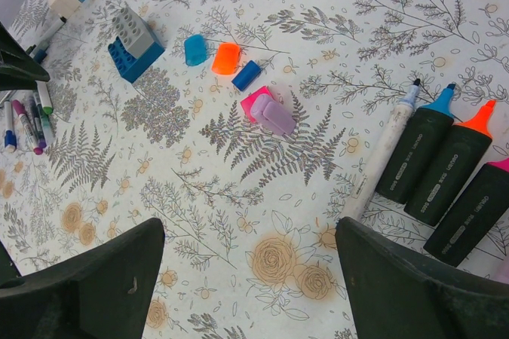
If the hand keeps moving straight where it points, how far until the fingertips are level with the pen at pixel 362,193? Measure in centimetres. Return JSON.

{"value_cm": 7.6}

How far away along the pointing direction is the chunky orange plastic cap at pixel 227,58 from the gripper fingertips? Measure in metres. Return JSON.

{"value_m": 0.252}

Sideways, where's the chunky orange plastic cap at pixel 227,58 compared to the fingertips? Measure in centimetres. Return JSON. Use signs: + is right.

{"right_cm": -2.6}

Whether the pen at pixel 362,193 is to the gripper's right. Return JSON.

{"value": true}

